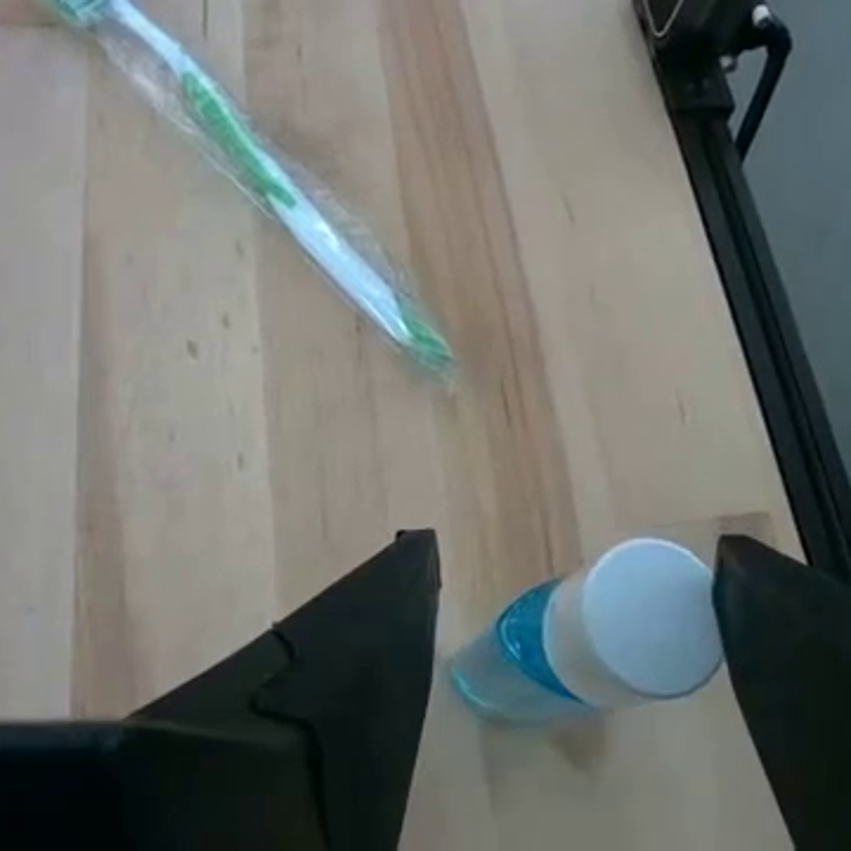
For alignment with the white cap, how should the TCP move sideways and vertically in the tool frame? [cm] right: 0.7 cm; down: 0.8 cm
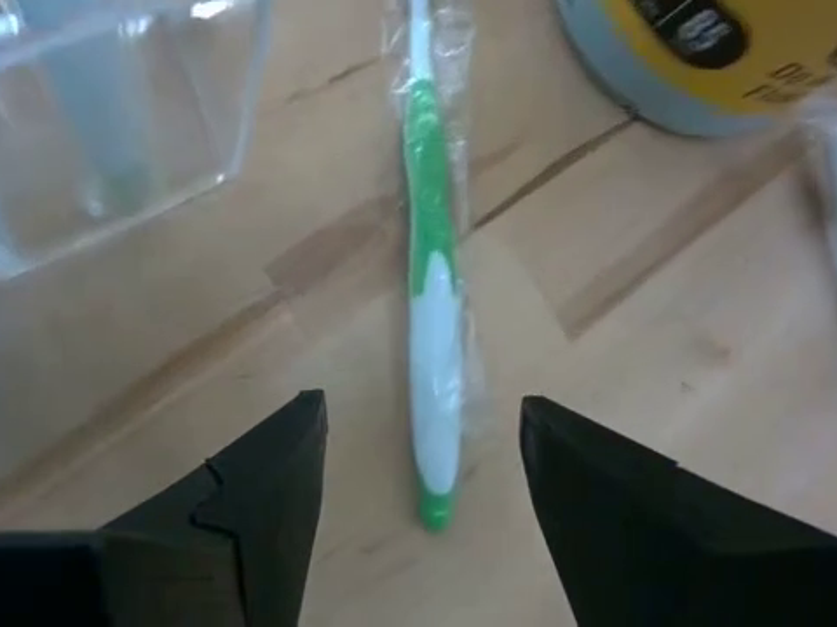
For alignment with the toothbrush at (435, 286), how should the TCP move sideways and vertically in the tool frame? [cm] right: 0.6 cm; up: 1.2 cm
